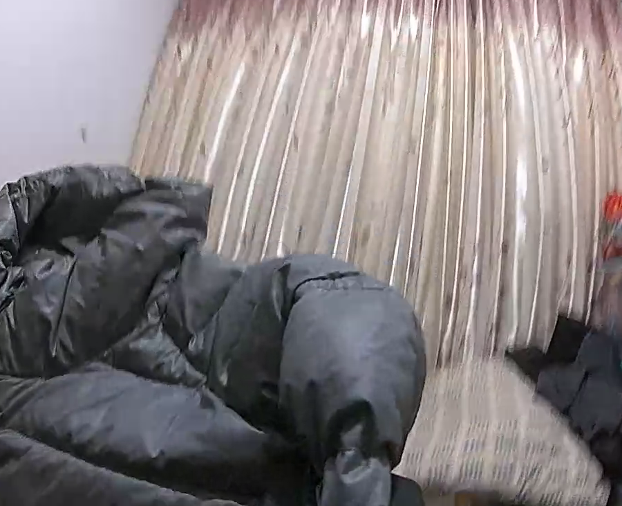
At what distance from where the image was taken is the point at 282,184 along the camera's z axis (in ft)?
5.33

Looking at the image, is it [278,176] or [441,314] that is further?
[278,176]

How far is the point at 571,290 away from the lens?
126.9 cm

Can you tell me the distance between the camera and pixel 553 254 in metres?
1.29

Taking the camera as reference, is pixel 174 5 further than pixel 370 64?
Yes

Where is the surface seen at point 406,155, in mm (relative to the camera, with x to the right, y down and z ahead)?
(333, -357, 1463)

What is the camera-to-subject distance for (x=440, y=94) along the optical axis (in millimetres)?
1409

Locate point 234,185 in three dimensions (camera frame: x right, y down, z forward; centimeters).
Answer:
(-30.8, -28.0, 168.9)

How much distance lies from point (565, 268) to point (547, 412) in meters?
0.59

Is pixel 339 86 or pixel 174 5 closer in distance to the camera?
pixel 339 86

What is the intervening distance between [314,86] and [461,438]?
136.3 cm

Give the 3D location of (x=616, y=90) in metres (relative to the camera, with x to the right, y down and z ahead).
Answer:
(1.069, -0.660, 1.168)

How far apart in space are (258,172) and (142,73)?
0.81 metres

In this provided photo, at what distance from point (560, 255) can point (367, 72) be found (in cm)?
97.5

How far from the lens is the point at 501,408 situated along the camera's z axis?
93.9cm

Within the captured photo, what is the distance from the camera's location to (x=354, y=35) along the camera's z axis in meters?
1.56

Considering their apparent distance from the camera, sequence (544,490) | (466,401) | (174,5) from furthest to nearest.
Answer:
(174,5)
(466,401)
(544,490)

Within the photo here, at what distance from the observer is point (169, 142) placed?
178.0cm

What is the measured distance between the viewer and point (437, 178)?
1423 mm

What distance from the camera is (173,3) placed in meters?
1.83

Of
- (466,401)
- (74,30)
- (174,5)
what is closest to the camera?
(466,401)

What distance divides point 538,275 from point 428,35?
0.99 m

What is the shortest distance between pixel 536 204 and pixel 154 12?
74.01 inches
